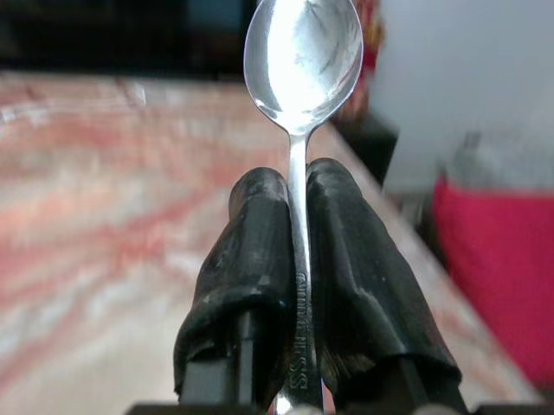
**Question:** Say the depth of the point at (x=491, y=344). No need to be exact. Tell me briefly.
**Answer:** Somewhere near 28 cm.

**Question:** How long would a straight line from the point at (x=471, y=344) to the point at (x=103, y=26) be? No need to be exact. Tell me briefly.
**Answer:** About 110 cm, straight-line.

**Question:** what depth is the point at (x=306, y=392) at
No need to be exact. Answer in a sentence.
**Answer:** The point at (x=306, y=392) sits about 7 cm away.

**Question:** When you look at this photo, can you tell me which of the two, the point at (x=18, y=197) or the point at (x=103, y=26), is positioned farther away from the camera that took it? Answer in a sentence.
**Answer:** That would be the point at (x=103, y=26).

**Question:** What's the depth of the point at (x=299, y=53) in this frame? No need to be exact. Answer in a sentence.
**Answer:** I'd estimate 12 cm.

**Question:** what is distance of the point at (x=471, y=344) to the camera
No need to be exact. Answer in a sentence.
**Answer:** The point at (x=471, y=344) sits about 28 cm away.

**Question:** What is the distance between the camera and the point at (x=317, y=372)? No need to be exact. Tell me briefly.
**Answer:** 7 cm, roughly.

